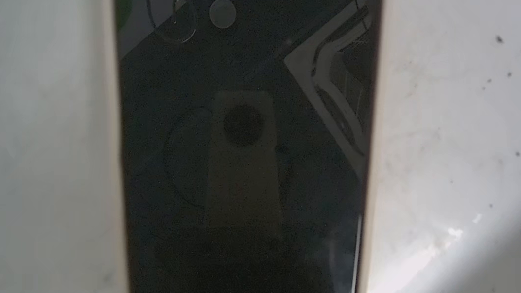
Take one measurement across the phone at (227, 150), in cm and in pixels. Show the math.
True span ≈ 7.4 cm
Edges: (119, 150), (370, 150)
Span in the image = 370 - 119 = 251 px
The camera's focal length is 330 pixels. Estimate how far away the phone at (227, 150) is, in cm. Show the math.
Distance = focal length * true span / span in the image = 330 * 7.4 / 251 = 9.7 cm
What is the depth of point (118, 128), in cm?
9.5
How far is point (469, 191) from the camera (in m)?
0.10
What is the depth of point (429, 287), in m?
0.11
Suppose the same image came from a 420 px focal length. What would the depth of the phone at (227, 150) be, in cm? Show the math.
Distance = focal length * true span / span in the image = 420 * 7.4 / 251 = 12.4 cm
